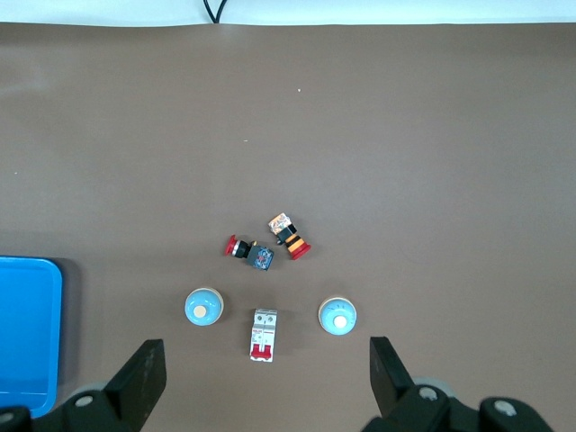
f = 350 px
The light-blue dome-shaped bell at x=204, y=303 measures 63 mm across.
